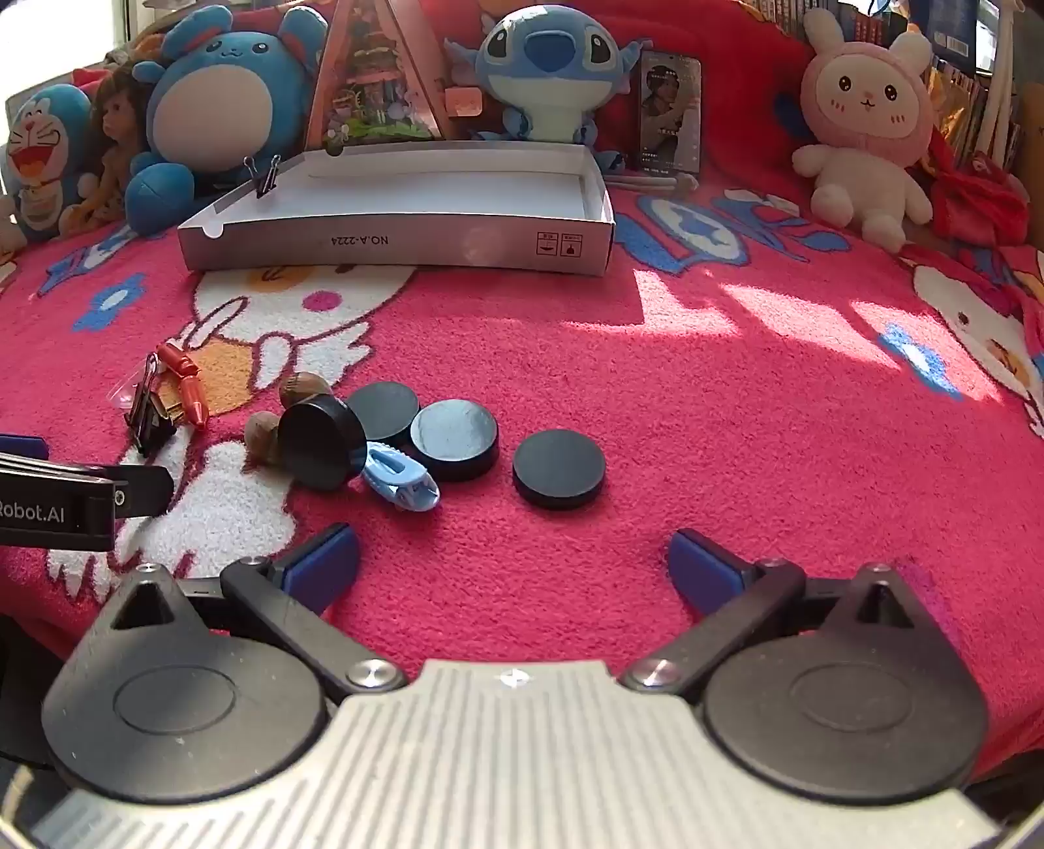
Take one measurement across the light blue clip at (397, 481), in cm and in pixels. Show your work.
True size ~ 1.7 cm
Edges: (385, 500), (412, 458)
Apparent size = sqrt((412 - 385)**2 + (500 - 458)**2) = 50 px
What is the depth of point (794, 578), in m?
0.077
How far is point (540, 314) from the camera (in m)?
0.253
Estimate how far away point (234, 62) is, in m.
0.349
